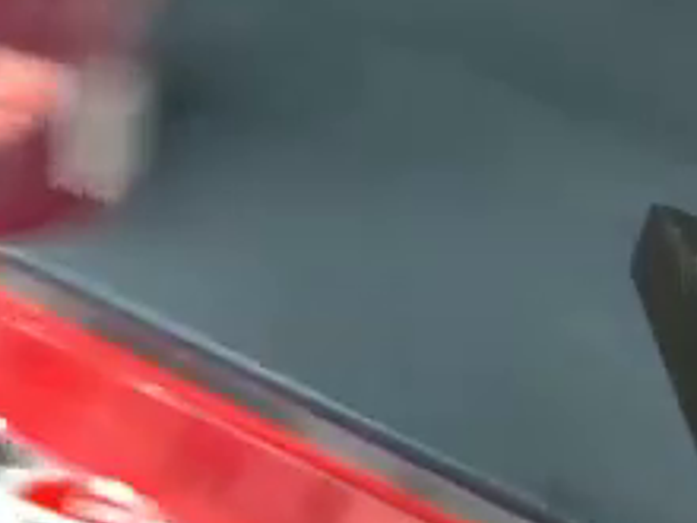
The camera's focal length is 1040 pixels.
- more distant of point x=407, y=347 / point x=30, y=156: point x=407, y=347
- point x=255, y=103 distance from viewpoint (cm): 31
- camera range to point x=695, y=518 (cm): 26
